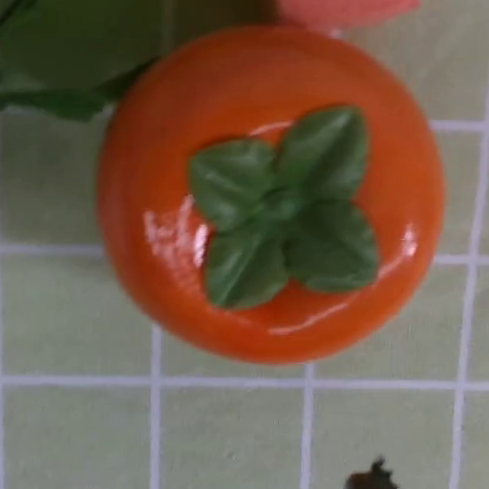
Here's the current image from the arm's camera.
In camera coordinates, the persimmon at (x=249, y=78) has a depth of 20.2 cm.
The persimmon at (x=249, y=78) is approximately 8.4 cm in width.
